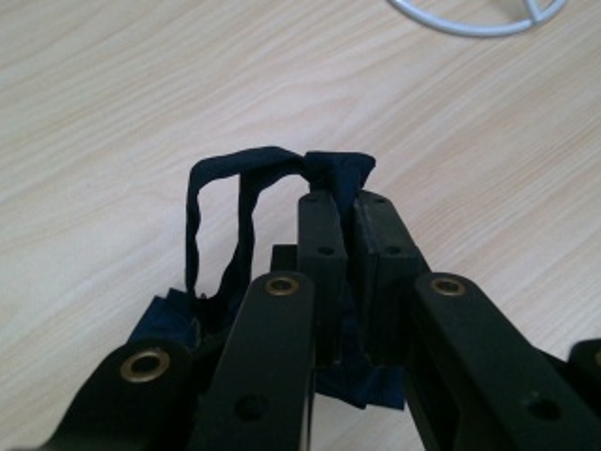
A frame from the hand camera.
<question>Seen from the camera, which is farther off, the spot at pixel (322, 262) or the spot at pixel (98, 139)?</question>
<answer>the spot at pixel (98, 139)</answer>
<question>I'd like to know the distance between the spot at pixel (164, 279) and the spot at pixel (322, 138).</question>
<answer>10.8cm</answer>
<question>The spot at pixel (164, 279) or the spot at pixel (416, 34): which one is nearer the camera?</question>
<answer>the spot at pixel (164, 279)</answer>
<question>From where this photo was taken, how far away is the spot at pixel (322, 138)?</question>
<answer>21.9cm</answer>
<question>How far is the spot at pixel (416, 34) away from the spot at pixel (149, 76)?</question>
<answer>15.7cm</answer>
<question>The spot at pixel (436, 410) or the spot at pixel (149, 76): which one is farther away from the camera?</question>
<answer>the spot at pixel (149, 76)</answer>
